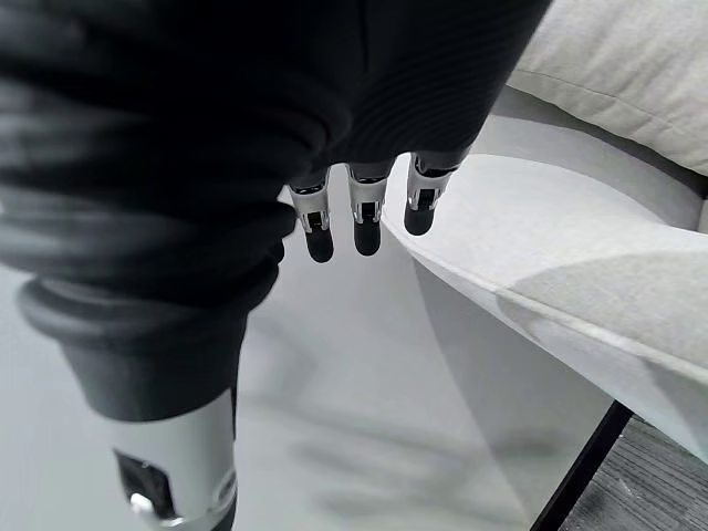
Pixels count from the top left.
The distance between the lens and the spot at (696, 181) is 368 millimetres.
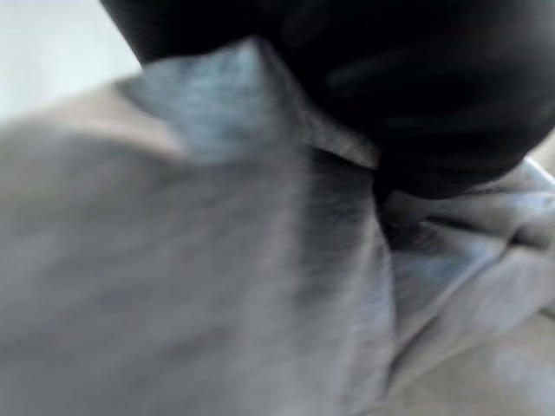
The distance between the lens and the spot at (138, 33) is 66 millimetres.
